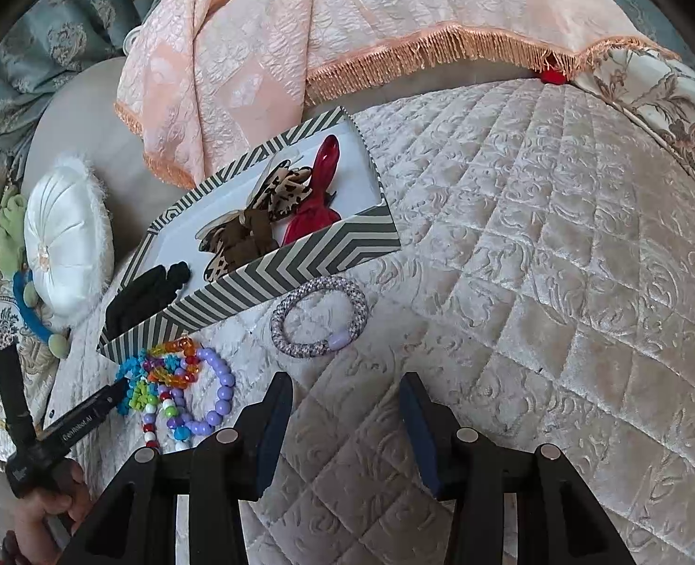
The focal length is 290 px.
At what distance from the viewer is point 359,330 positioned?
0.151 m

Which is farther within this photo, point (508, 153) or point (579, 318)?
point (508, 153)

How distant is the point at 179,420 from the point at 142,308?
0.539 feet

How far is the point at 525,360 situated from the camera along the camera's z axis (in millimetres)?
104

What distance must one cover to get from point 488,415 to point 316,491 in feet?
0.266

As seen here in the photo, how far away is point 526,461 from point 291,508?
0.335 feet

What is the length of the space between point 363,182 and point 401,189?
0.038 meters

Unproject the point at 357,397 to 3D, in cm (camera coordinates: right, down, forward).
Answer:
(0.5, 5.3, 12.7)

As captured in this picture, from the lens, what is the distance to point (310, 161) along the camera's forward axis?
0.306 metres

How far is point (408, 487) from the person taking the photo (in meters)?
0.091

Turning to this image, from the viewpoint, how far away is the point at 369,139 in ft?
0.960

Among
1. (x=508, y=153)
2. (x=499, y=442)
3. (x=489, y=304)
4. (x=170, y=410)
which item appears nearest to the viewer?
(x=499, y=442)

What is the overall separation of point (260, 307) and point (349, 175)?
0.464 feet

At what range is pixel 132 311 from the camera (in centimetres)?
23.8

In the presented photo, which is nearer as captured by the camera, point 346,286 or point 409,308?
point 409,308

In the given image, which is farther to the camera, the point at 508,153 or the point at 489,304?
the point at 508,153

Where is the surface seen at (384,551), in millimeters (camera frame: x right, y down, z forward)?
(16, 103, 75)

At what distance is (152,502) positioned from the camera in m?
0.042

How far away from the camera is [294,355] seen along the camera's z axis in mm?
159

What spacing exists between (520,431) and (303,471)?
0.097 m

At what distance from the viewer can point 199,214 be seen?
14.39 inches

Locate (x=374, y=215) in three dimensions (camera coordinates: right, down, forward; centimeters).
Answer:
(1.5, -3.6, 15.2)

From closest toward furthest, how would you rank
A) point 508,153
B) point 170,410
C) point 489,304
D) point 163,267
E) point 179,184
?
point 489,304, point 170,410, point 508,153, point 163,267, point 179,184
